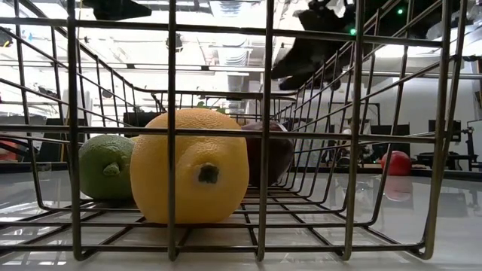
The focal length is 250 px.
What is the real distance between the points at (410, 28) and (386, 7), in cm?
4.3
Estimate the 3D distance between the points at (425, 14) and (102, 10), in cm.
52.4
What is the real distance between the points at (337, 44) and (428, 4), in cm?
12.7
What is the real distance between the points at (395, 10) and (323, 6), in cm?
9.2
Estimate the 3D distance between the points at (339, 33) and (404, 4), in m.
0.082
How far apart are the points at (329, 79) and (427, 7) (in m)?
0.169
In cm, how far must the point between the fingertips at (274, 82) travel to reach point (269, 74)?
3.3
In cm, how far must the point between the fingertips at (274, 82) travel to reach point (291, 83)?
3.7
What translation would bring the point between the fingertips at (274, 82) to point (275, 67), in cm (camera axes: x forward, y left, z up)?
-3.8, 0.4, 1.5
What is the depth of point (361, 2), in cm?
36.3
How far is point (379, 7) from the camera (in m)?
0.334
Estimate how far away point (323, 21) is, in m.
0.366
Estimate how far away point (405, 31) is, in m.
0.331
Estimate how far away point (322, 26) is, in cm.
30.0
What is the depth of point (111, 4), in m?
0.451
